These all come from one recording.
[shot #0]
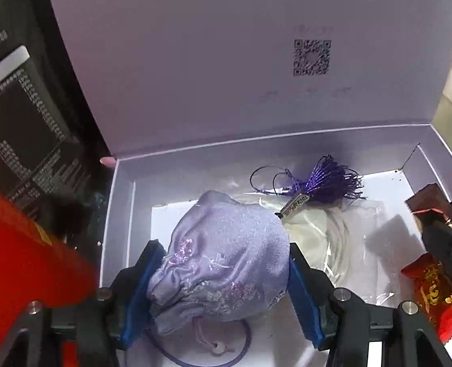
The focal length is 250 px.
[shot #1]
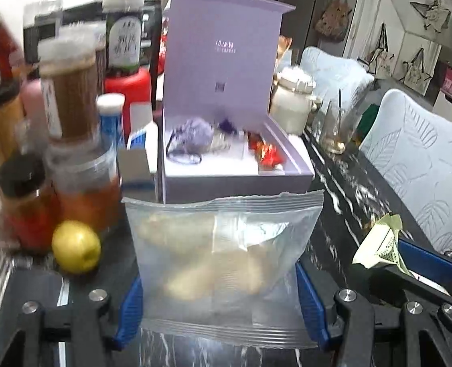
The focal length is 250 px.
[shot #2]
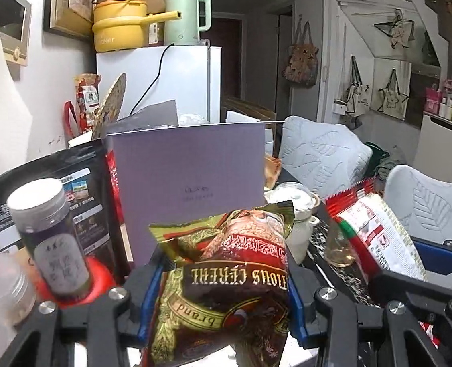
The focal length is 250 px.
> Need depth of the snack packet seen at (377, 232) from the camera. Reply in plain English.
The snack packet seen at (377, 232) sits about 10.6 cm away.
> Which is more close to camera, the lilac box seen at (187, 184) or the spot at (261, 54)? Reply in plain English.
The lilac box seen at (187, 184) is nearer.
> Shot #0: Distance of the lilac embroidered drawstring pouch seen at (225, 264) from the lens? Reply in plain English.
Looks like 8.3 cm.
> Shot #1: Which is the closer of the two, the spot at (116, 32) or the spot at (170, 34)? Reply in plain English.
The spot at (116, 32) sits closer.
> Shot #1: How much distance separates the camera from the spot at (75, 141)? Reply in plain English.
The camera is 20.7 cm from the spot at (75, 141).
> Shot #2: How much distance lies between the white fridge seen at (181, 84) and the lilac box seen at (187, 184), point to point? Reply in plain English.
It's about 71.0 cm.
